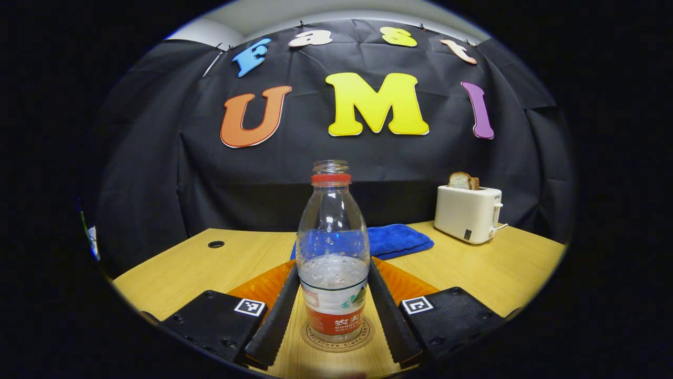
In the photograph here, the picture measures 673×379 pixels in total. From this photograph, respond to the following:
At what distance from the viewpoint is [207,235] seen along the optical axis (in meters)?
0.450

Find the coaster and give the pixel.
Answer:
(337,347)

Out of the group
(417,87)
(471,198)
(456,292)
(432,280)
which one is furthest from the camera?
(417,87)

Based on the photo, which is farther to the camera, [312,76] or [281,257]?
[312,76]

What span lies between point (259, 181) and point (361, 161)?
0.327 meters

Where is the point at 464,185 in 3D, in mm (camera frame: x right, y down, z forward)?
(366, -26, 379)

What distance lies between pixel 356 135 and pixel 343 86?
0.719 ft

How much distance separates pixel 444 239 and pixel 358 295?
0.398 meters

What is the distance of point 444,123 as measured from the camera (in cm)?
47.0

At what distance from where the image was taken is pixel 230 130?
50.0cm

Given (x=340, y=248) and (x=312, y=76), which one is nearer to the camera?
(x=340, y=248)

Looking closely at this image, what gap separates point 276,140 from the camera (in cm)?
49.4

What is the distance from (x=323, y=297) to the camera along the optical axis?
9.7cm

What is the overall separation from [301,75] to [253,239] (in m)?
0.683

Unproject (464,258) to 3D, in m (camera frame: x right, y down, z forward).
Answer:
(0.281, 0.162, 0.262)

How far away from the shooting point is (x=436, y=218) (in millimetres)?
464

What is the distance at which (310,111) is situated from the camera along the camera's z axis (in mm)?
485

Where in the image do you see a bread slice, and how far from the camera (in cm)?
(462,181), 38.5 cm

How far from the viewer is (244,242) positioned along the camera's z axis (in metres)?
0.423
